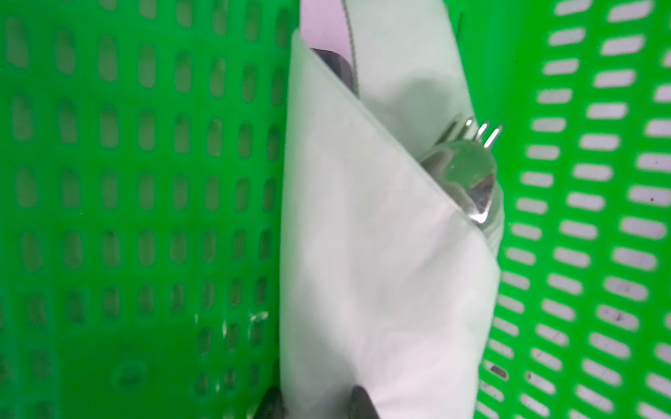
Measure how far the spot at pixel (226, 122) and the spot at pixel (342, 233) are from each other. Give it in mm. Use a full sentence.

Between the spot at pixel (226, 122) and the spot at pixel (342, 233), the distance is 39 millimeters.

Can you tell how far the spot at pixel (277, 63) is from the camera in mm? Use a full sentence.

The distance between the lens and the spot at pixel (277, 63) is 85 millimeters.

Tell me the distance from the viewpoint to the spot at pixel (513, 324). Give it in mm. Use a full sentence.

The distance between the lens and the spot at pixel (513, 324) is 154 millimeters.

How far is the spot at pixel (329, 245) to the spot at pixel (339, 206) in mm? Use a full sentence.

The 3D distance between the spot at pixel (329, 245) and the spot at pixel (339, 206) comes to 10 millimeters.

